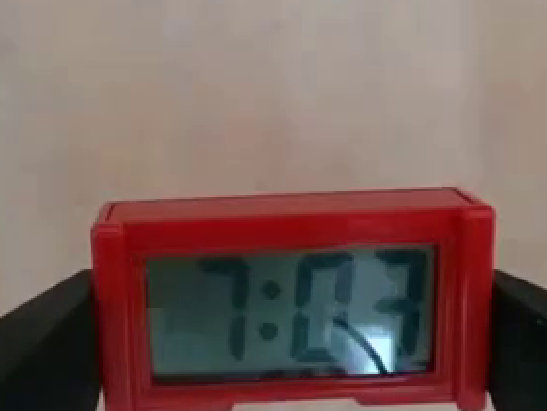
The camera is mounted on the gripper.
Between point (398,410) and the red digital clock at (287,306), the one that comes first in depth is the red digital clock at (287,306).
Between point (261,76) and point (392,396), the one that comes first in depth is point (392,396).
Between point (263,318) and point (407,39), the one that comes first in depth is point (263,318).
The camera is separated from point (113,382) by 9 centimetres.
The scene depth at point (538,300) is 9 centimetres.
